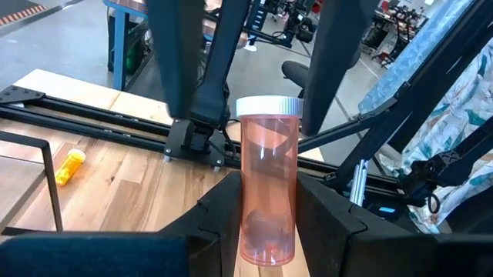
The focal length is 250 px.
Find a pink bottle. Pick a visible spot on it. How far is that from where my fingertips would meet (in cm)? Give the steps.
Where the fingertips would meet: at (271, 184), depth ≈ 11.0 cm
Pink bottle: at (269, 114), depth ≈ 8.6 cm
Forward = object depth − fingertip depth = 8.6 − 11.0 = -2.4 cm
Right of the fingertips ≈ -0.3 cm
Down from the fingertips ≈ -2.8 cm
Straight-line distance = √(forward² + right² + down²) = √((-2.4)² + (-0.3)² + (-2.8)²) = 3.7 cm
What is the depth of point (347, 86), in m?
3.73
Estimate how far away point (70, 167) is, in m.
0.42
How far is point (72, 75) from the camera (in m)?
1.89
